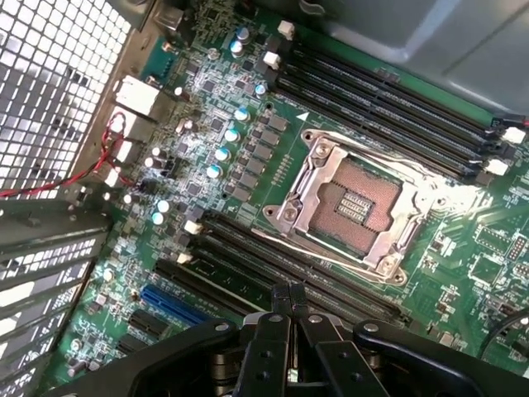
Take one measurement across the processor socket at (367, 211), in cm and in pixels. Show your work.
Actual span: about 8.3 cm
Opposite edges: (293, 184), (417, 230)
Apparent span = sqrt((417 - 293)^2 + (230 - 184)^2) = 132 px
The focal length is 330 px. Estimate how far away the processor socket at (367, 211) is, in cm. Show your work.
Distance = focal length * actual span / apparent span = 330 * 8.3 / 132 = 20.8 cm
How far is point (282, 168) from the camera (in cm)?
21.4
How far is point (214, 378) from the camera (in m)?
0.10
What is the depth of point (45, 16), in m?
0.13
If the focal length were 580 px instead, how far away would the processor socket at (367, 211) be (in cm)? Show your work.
Distance = focal length * actual span / apparent span = 580 * 8.3 / 132 = 36.5 cm
